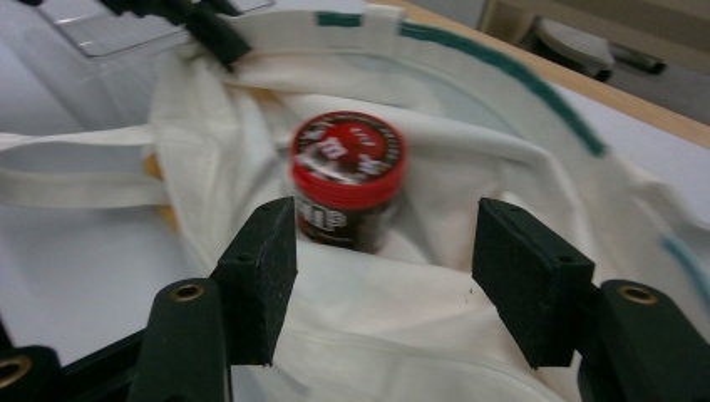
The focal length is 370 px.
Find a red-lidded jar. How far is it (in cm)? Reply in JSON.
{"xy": [349, 180], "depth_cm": 18.2}
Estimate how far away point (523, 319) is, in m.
0.078
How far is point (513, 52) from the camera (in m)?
0.498
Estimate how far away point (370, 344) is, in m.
0.172
